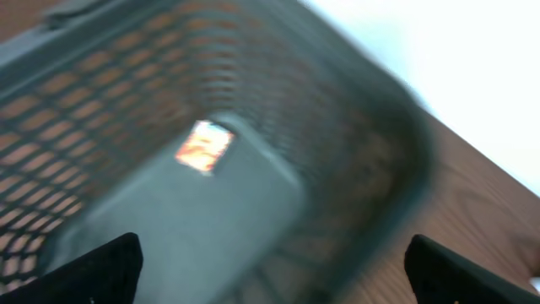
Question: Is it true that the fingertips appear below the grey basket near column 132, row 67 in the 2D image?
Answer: Yes.

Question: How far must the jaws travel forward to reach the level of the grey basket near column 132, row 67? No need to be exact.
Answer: 0.22 m along the approach axis.

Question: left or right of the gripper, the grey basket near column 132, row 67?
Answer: Left, no doubt.

